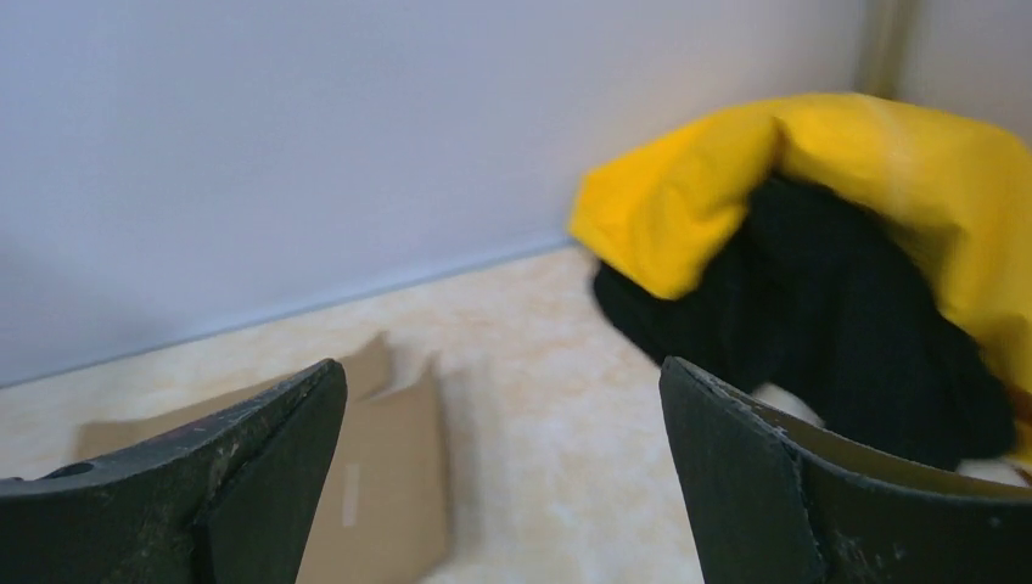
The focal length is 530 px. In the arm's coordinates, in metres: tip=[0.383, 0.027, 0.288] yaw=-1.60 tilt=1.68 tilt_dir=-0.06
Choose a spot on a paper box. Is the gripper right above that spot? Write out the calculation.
Paper box: at (377, 538)
Where the gripper would land: below the picture
Error right in the picture ~ -0.188 m
Error up in the picture ~ 0.079 m
Picture right, in the arm's axes = (cos(yaw), sin(yaw)) = (cos(-1.60), sin(-1.60)) = (-0.029, -1.000)
Picture up, in the arm's axes = (-sin(yaw), cos(yaw)) = (1.000, -0.029)
Move = error right * picture right + error up * picture up = -0.188 * (-0.029, -1.000) + 0.079 * (1.000, -0.029) = (0.084, 0.186) m
Target = tip + move = (0.383, 0.027) + (0.084, 0.186) = (0.467, 0.213) m
Distance to move = sqrt(0.084**2 + 0.186**2) = 0.204 m
Lined up (within 0.02 m)? 0.204 >= 0.02, so no
